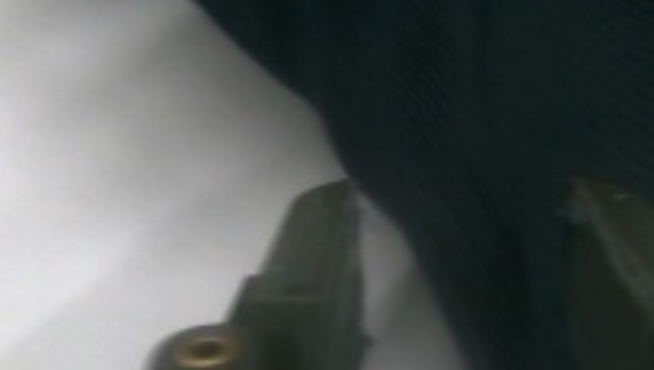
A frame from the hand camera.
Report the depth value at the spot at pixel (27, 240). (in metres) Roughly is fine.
Its depth is about 0.14 m.
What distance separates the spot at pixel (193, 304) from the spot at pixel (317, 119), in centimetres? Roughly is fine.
I get 5 cm.
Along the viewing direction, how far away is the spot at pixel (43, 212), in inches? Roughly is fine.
The depth is 6 in.
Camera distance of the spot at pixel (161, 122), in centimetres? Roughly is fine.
I'd estimate 16 cm.
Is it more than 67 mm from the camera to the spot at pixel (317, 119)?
Yes
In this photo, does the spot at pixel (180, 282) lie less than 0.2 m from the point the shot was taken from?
Yes
